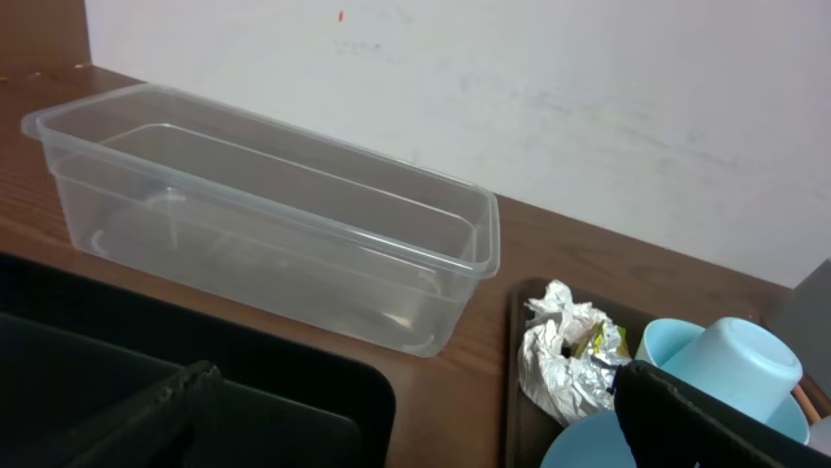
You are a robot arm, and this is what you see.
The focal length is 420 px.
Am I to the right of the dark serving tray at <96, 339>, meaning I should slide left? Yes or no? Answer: Yes
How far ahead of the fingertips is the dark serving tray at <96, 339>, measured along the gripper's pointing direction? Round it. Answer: 5 inches
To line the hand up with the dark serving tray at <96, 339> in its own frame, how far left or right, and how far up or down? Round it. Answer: Left 8 inches, down 4 inches
